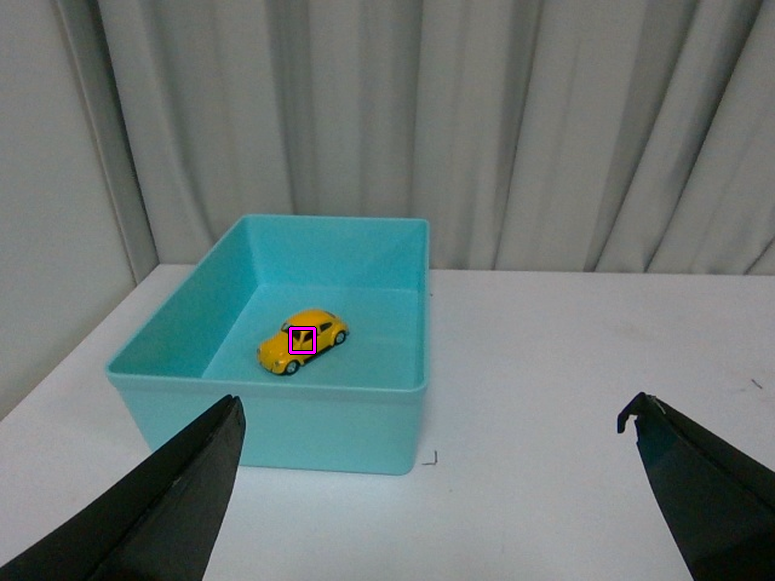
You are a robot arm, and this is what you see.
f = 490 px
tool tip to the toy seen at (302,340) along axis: 12.7 in.
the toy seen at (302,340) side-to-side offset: 3.7 in left.
